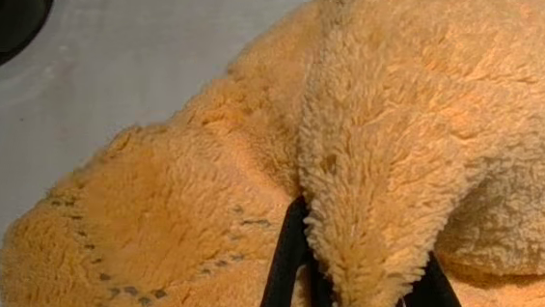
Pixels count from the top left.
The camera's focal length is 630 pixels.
Q1. Do you think point 153,151 or the cloth at 444,100 is closer to the camera?
A1. The cloth at 444,100 is closer to the camera.

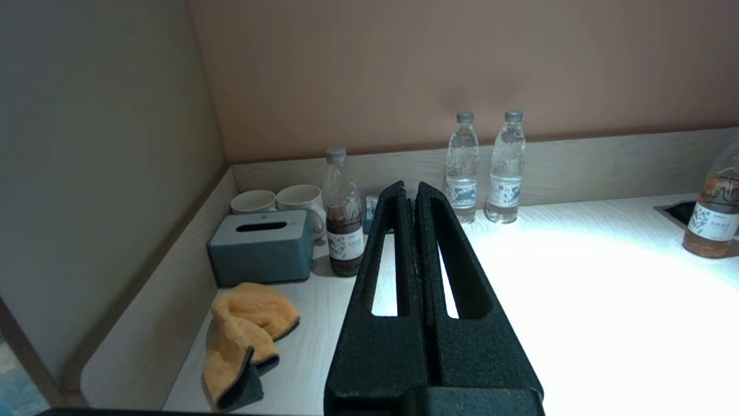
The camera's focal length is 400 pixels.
Q2. Do you think point 441,118 or the dark bottle at 344,218 is closer to the camera?
A2. The dark bottle at 344,218 is closer to the camera.

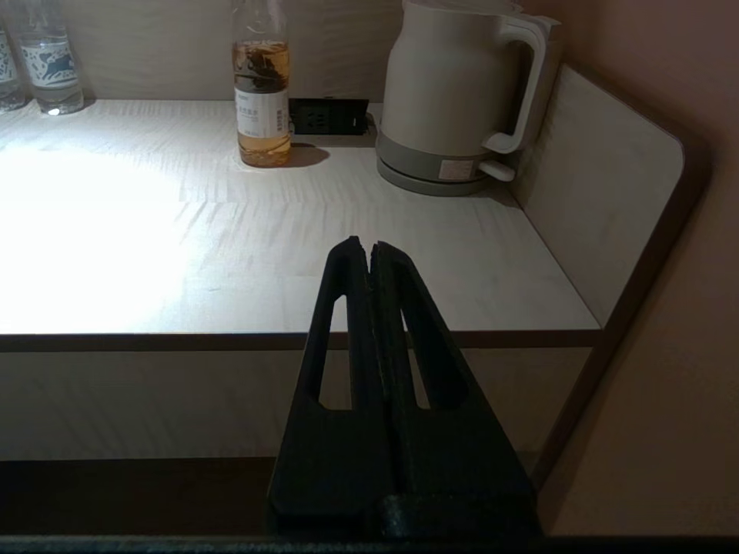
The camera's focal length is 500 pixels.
Q3. Do you think point 546,45 or point 260,108 is closer to the camera?
A3. Point 546,45 is closer to the camera.

